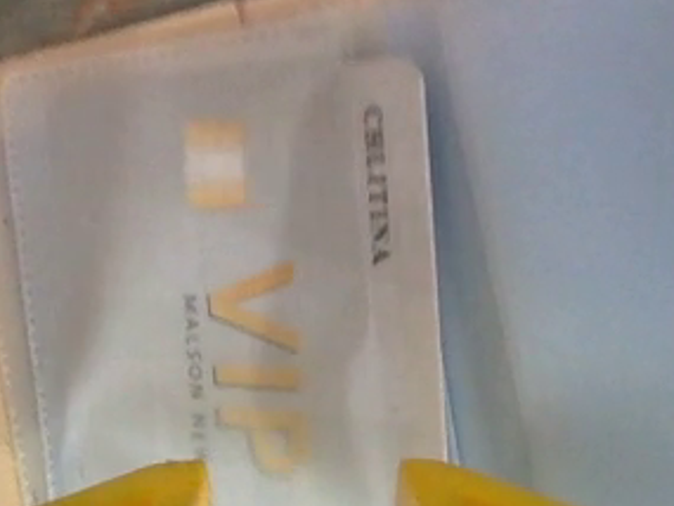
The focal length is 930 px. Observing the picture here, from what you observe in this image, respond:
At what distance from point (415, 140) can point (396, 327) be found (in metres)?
0.023

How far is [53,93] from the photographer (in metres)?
0.130

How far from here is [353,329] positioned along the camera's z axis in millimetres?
116

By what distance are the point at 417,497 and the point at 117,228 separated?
6.3 centimetres

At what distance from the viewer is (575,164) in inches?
4.09

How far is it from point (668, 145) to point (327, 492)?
0.195 ft

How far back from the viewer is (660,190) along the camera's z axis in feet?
0.332

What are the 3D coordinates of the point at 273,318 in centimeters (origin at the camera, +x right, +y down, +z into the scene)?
(-0.8, 0.8, 12.1)

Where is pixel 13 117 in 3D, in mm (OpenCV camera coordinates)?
(-48, -20, 134)

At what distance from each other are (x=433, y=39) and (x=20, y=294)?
7.2cm

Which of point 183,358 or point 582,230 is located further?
point 183,358

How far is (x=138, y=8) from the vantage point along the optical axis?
0.128 metres

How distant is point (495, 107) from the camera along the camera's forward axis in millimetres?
107

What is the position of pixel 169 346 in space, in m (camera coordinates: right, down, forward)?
(-0.023, 0.013, 0.127)

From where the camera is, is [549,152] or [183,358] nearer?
[549,152]

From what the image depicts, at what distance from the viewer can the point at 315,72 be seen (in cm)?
11.5

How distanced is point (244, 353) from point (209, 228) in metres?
0.017

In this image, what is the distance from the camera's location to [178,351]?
0.127m

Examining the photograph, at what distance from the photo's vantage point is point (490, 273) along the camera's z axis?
0.108 m

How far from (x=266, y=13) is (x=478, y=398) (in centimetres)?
5.6
